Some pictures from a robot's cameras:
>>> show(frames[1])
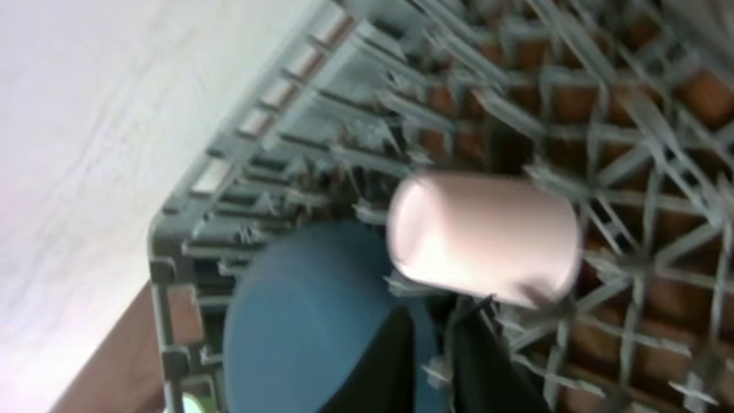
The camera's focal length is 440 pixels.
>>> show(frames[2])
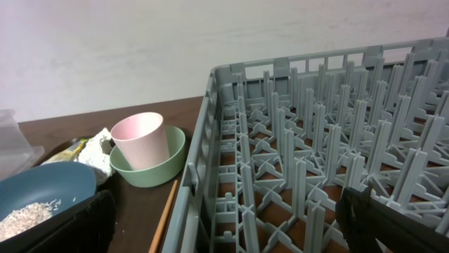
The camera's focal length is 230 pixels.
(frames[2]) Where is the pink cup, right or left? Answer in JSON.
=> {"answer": "left"}
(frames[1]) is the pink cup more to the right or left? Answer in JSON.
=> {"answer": "right"}
